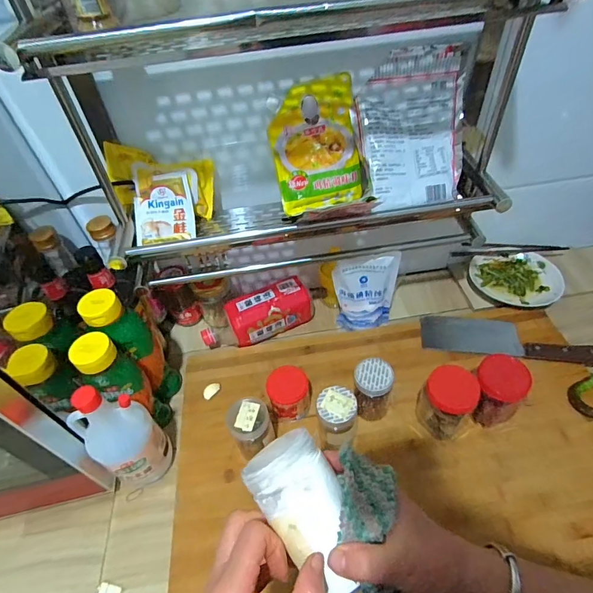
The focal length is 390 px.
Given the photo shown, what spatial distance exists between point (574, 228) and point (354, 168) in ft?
2.95

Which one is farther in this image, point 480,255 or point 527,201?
point 527,201

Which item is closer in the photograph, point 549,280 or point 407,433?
point 407,433

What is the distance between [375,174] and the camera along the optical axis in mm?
588

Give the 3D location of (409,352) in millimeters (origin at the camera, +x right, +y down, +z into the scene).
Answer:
(209, 104, 716)

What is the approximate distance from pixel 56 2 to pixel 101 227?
0.29 metres

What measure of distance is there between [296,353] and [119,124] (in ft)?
1.54

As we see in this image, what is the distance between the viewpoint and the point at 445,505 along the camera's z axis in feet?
1.82

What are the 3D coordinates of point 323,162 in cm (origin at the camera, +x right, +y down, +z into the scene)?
(4.3, -21.3, 61.8)

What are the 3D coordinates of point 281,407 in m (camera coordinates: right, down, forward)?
(-0.023, 0.176, 0.612)

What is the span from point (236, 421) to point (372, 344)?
314 millimetres

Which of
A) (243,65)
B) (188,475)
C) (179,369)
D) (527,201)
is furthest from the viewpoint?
(527,201)

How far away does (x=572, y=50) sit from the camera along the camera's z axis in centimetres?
110.2

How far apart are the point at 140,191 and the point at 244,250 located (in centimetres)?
23.1

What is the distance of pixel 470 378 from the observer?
54.9 centimetres

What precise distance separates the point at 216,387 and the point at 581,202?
3.738ft

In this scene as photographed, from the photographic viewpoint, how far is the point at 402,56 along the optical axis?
556 mm

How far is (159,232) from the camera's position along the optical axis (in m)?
0.60

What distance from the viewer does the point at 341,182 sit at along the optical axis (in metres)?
0.63

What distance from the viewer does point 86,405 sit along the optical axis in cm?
47.9

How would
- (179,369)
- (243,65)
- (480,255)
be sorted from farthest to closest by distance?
(480,255), (179,369), (243,65)

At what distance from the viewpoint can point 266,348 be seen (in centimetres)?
74.6

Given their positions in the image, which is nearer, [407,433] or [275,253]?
[407,433]
